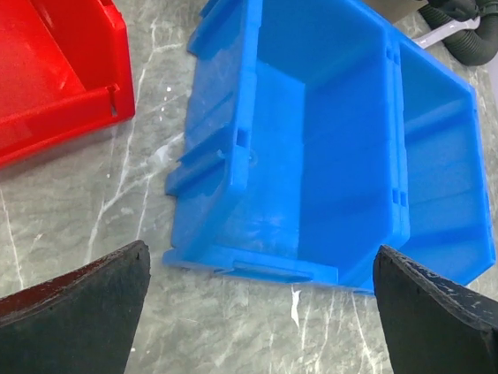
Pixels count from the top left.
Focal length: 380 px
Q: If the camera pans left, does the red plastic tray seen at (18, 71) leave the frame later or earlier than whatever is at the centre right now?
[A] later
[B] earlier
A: A
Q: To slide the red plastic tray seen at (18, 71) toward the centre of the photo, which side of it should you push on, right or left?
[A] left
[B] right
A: A
